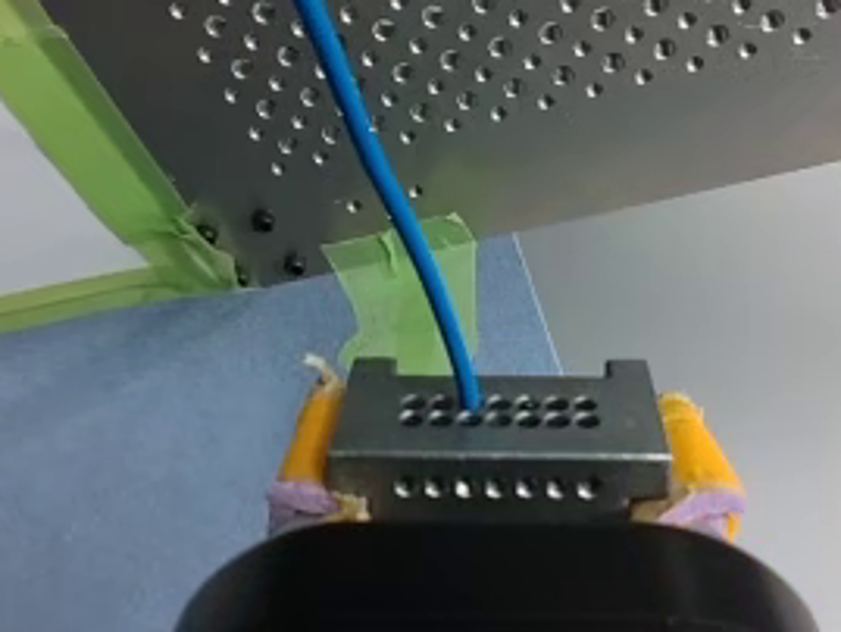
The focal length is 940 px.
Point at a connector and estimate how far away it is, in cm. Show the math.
Position in the image: (495, 445)
Edges: (336, 438), (667, 441)
Size in the image = √((667 − 336)² + (441 − 438)²) = 331 px
Real size ≈ 4.0 cm
Distance from the camera = focal length × real size / size in the image = 940 × 4.0 / 331 = 11.4 cm
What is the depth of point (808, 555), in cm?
72.7
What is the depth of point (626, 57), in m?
0.367
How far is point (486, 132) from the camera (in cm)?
39.4
